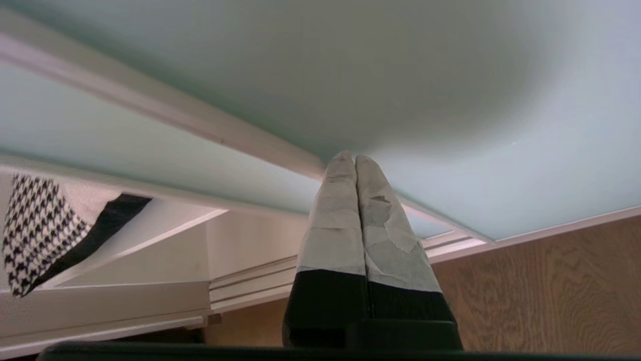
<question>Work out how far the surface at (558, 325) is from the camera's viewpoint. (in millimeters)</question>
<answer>The camera is 659mm from the surface at (558, 325).</answer>
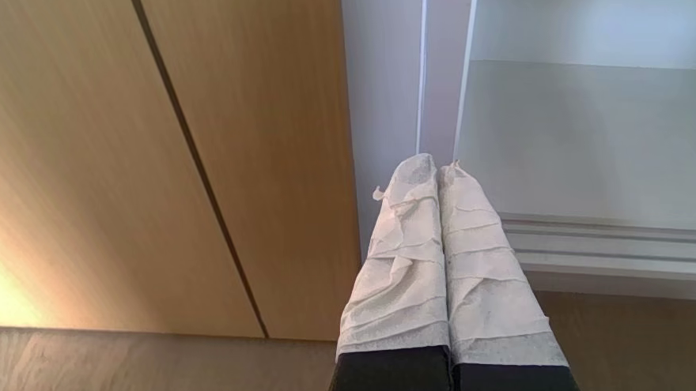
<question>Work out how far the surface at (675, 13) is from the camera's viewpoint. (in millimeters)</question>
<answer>The camera is 1091mm from the surface at (675, 13).</answer>
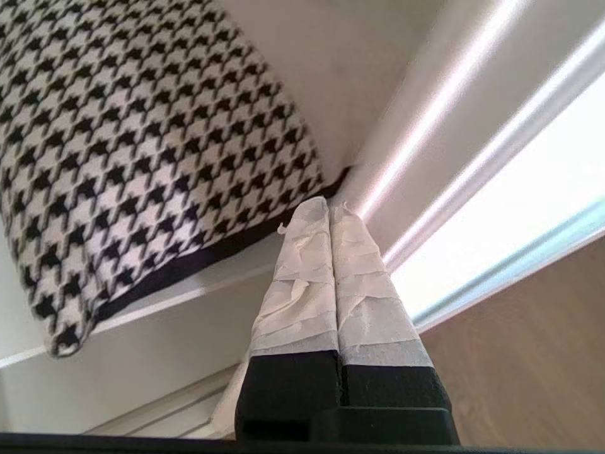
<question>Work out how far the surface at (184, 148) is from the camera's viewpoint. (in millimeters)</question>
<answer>The camera is 358mm from the surface at (184, 148).</answer>
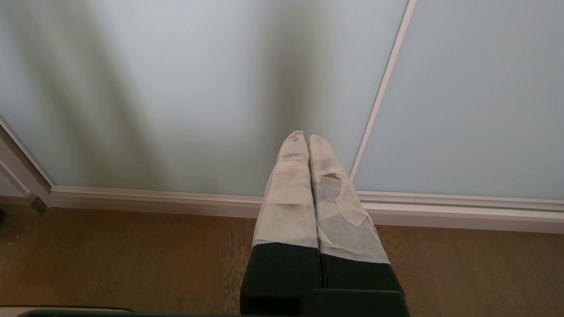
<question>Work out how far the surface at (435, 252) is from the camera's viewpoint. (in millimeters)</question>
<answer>The camera is 903mm from the surface at (435, 252).</answer>
